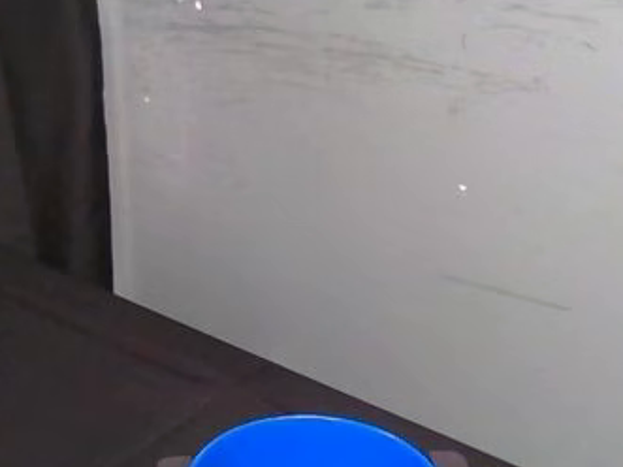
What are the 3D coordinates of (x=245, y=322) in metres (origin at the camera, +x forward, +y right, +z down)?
(0.877, -0.079, 0.107)

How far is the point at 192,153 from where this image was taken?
2.787ft

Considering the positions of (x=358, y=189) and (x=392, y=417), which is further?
(x=358, y=189)

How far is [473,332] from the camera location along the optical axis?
0.705 m

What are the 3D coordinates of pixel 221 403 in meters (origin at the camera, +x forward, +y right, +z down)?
(0.415, -0.051, 0.097)

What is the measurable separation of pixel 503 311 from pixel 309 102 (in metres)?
0.273

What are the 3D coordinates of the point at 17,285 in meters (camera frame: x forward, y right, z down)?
(0.543, -0.221, 0.039)

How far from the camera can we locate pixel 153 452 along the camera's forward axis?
0.373m

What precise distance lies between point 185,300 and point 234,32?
33.9 cm

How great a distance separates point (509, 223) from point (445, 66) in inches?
5.75

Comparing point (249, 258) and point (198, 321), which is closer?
point (249, 258)

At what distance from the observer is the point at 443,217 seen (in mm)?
692

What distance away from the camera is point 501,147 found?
643 mm

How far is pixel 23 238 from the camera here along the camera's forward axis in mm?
885

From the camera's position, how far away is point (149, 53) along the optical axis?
2.767 ft

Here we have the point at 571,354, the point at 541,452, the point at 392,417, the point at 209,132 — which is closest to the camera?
the point at 392,417

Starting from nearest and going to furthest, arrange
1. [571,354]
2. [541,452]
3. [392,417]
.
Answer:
[392,417] < [571,354] < [541,452]

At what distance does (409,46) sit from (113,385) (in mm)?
403

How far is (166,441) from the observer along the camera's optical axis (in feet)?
1.251

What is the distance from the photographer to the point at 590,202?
61.3 centimetres

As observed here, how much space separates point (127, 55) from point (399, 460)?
778mm

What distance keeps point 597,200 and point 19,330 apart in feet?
1.481

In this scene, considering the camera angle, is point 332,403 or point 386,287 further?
point 386,287
